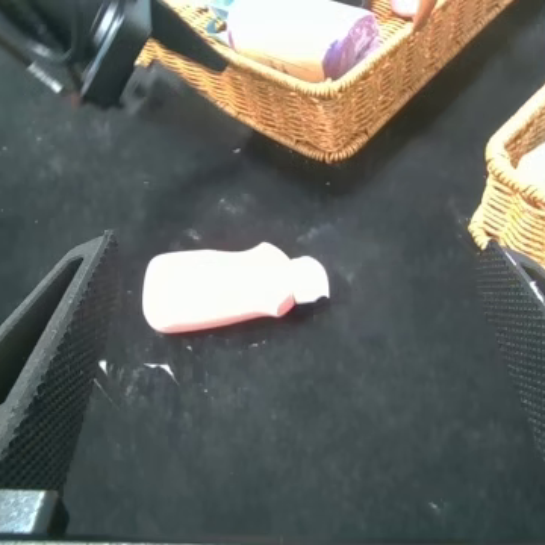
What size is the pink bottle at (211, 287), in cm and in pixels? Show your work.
Real size ≈ 11.7 cm
Edges: (142, 297), (324, 271)
Size in the image = √((324 - 142)² + (297 - 271)²) = 184 px
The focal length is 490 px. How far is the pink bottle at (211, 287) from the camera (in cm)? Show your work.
Depth = focal length × real size / size in the image = 490 × 11.7 / 184 = 31.2 cm
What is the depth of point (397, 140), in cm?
37.6
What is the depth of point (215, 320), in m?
0.31
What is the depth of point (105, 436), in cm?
29.9
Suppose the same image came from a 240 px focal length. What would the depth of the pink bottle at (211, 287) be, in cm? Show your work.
Depth = focal length × real size / size in the image = 240 × 11.7 / 184 = 15.3 cm
